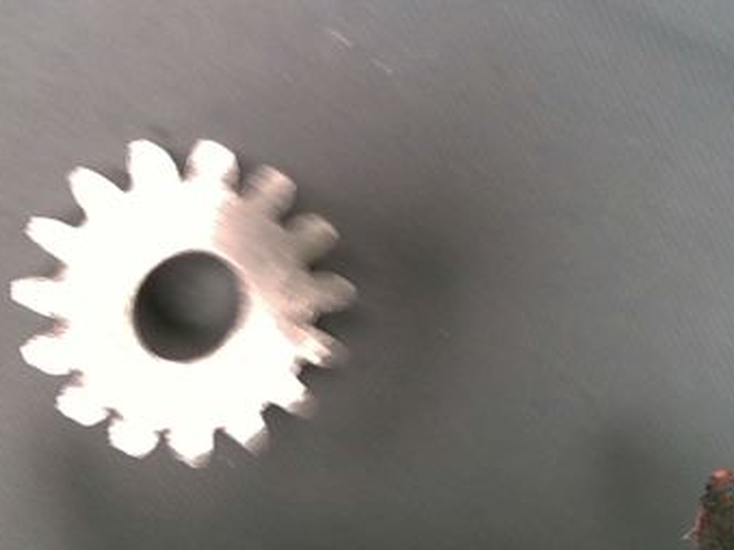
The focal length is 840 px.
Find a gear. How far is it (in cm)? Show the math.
Pixel: (167, 217)
Opposite edges: (35, 216), (300, 369)
Span in the image = √((300 − 35)² + (369 − 216)²) = 306 px
True span ≈ 3.9 cm
Distance = focal length × true span / span in the image = 840 × 3.9 / 306 = 10.7 cm
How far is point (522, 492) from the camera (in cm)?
14.1
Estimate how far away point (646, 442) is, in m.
0.14
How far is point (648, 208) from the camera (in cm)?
13.4
